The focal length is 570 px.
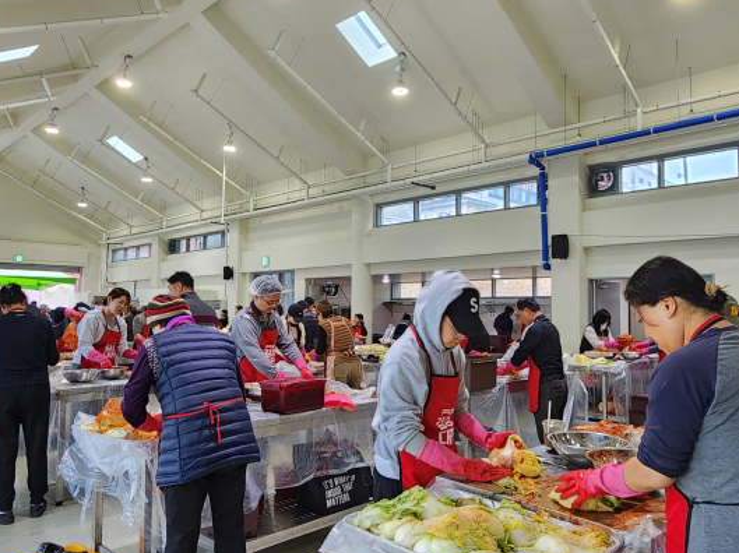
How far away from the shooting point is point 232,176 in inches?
607

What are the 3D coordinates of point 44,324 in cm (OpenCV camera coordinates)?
(-248, 37, 437)

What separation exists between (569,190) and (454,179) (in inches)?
98.7

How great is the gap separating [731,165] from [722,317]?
8.53 metres

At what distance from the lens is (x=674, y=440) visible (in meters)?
1.37

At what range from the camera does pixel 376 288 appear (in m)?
14.6

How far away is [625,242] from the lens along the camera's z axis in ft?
30.7

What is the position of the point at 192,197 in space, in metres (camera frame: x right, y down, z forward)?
(-5.36, -2.39, 17.36)

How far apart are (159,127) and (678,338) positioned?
13.9 metres

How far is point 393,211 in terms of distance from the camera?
518 inches

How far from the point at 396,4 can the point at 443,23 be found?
2.58 feet

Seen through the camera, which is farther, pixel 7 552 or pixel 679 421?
pixel 7 552

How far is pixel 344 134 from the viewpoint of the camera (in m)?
12.6

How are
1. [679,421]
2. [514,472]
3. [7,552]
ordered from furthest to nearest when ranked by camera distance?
[7,552], [514,472], [679,421]

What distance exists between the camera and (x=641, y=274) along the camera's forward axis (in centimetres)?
157

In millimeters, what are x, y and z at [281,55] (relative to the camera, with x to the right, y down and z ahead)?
(-1628, -4097, 10643)

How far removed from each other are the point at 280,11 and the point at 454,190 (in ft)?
15.6

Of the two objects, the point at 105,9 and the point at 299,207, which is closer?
the point at 105,9

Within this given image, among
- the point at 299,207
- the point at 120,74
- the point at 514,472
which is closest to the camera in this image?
the point at 514,472

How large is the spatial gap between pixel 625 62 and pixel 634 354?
14.5 ft

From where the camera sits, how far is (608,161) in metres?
9.69

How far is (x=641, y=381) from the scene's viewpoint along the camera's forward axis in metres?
7.99

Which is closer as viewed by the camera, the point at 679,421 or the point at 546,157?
the point at 679,421
